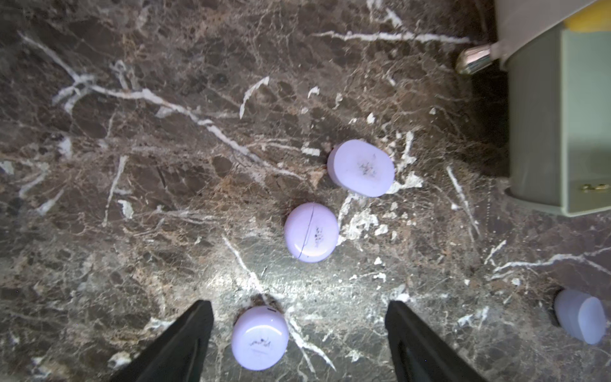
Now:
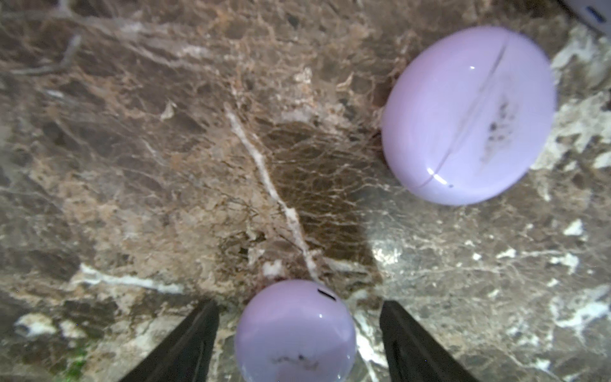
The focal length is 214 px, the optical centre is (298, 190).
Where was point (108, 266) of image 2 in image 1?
[165, 316]
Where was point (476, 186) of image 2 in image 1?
[316, 254]
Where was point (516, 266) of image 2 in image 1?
[360, 282]
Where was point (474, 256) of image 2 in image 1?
[339, 281]
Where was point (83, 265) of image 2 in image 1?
[152, 318]
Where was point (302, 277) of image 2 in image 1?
[261, 305]
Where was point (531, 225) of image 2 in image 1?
[359, 263]
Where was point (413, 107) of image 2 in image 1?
[290, 231]
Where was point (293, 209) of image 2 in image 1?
[254, 272]
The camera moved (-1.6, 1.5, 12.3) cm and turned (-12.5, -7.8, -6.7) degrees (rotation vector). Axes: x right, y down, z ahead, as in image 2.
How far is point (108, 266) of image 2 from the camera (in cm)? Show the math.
In image 1: (165, 316)
Lens distortion: small, but non-square pixels can throw off triangulation
Depth by eye ≈ 8.8 cm
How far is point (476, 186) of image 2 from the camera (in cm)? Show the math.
In image 1: (316, 254)
Lens distortion: small
Corrected for the turn = (316, 254) rotated by (12.5, 7.8, 6.7) degrees = (340, 210)
Shift in x = 340 - 476 = -136 px
Pixels from centre = 340 - 298 = 42 px
Depth = (focal length × move right - pixels from centre × move ahead) / shift = (214 × (-1.6) - 42 × 12.3) / (-136) = (-342.4 - 516.6) / (-136) = -859 / (-136) = 6.3 cm
